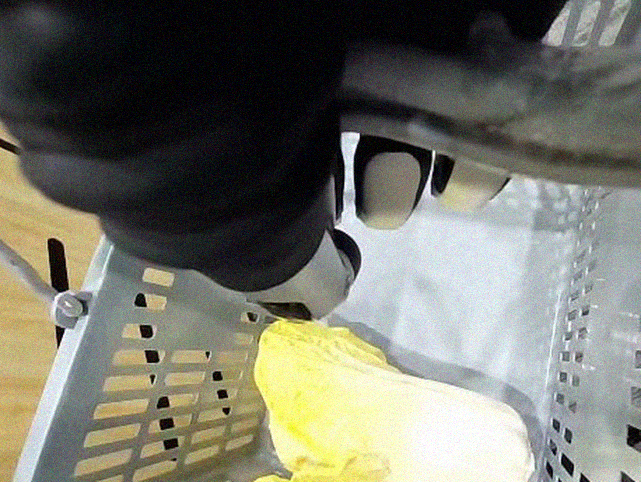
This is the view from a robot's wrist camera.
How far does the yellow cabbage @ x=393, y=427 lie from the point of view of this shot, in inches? It's about 12.3 inches away.
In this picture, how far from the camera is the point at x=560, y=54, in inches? About 2.5 inches.
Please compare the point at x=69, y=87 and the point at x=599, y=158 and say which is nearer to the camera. The point at x=69, y=87 is closer.
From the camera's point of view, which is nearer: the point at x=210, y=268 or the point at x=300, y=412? The point at x=210, y=268 is closer to the camera.
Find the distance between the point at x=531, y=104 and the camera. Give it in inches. It's 2.6 inches away.
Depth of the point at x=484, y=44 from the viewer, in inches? 2.6 inches from the camera.
